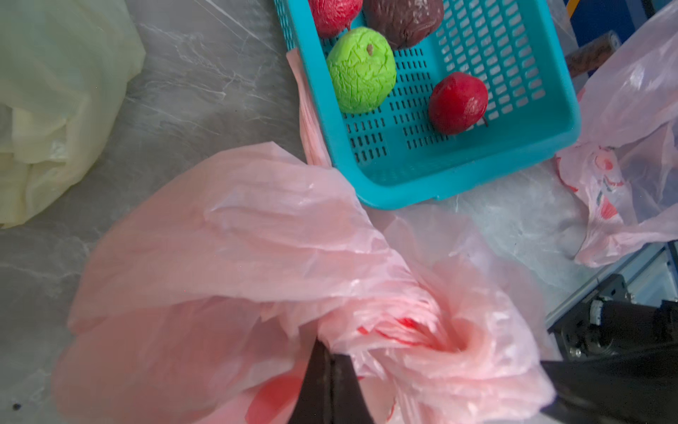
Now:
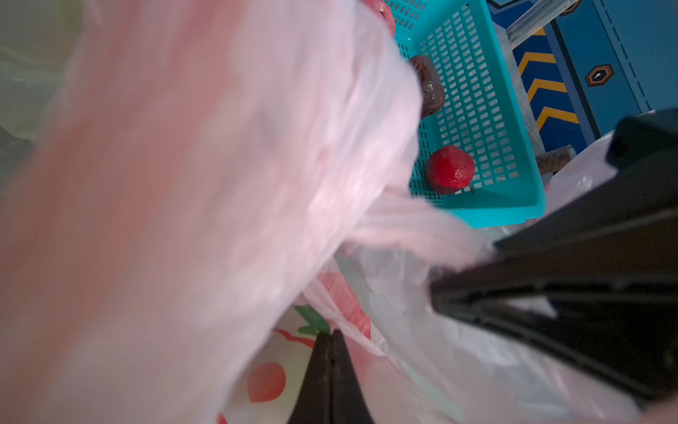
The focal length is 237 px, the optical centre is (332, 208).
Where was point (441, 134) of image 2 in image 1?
[444, 58]
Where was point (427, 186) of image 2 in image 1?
[432, 129]
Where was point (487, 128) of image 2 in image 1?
[501, 37]
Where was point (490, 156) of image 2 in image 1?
[507, 75]
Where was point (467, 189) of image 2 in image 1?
[481, 122]
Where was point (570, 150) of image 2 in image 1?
[611, 38]
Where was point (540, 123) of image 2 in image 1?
[572, 7]
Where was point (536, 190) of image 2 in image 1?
[568, 109]
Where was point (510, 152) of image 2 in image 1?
[532, 65]
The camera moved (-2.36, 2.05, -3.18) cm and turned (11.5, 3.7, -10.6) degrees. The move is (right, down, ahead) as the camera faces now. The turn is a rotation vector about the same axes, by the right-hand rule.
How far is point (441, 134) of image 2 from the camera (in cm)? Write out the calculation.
In image 1: (444, 58)
Lens distortion: small, but non-square pixels can throw off triangulation
Depth ≈ 36.8 cm
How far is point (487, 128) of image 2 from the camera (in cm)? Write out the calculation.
In image 1: (501, 37)
Lens distortion: small, but non-square pixels can throw off triangulation
Depth ≈ 32.1 cm
